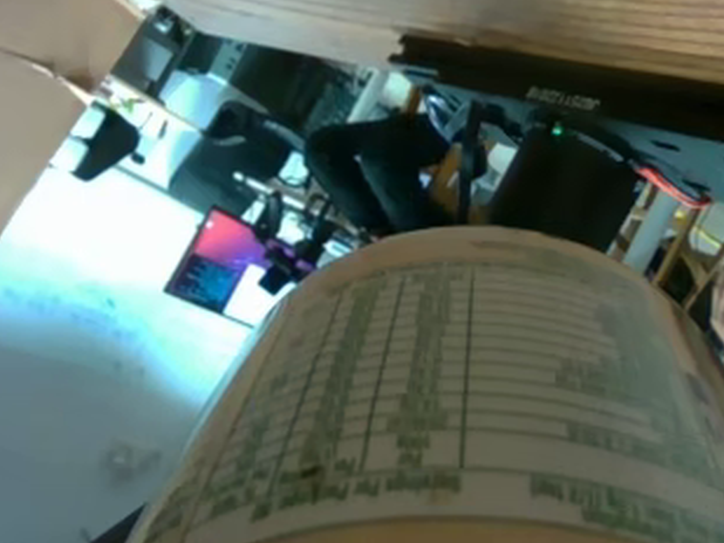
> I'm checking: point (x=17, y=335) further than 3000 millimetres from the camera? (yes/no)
Yes
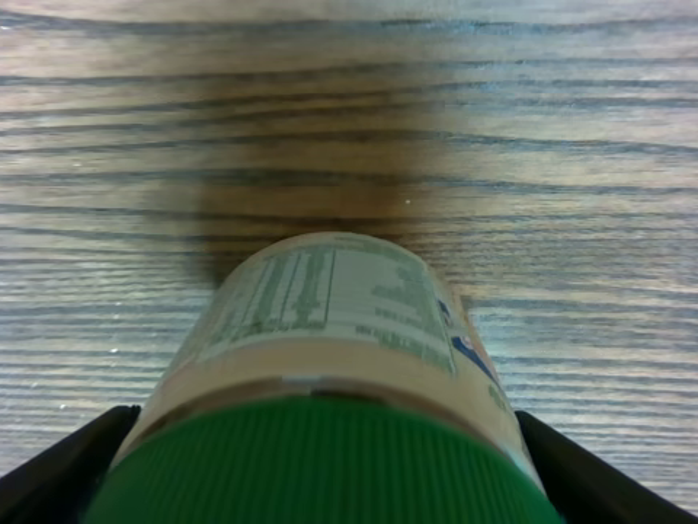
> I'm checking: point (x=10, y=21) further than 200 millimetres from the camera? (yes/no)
No
